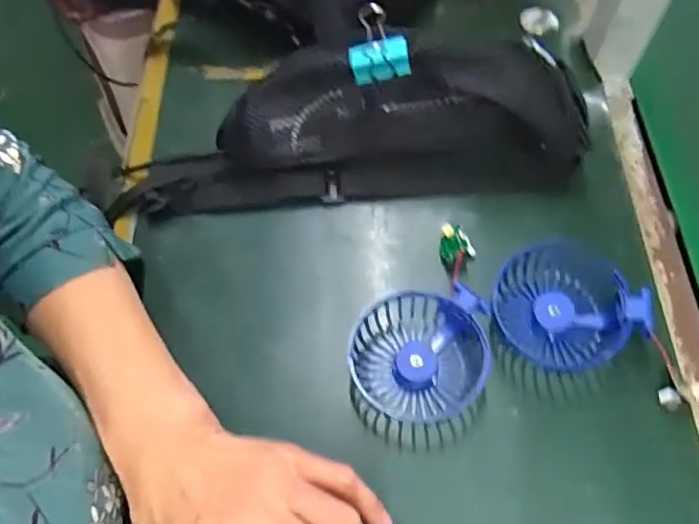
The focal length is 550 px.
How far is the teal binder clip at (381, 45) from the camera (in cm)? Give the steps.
Endpoints: (374, 2), (374, 83)
Actual size ≈ 5.9 cm
Size in the image = 83 - 2 = 81 px
Depth = focal length · actual size / size in the image = 550 · 5.9 / 81 = 40.1 cm
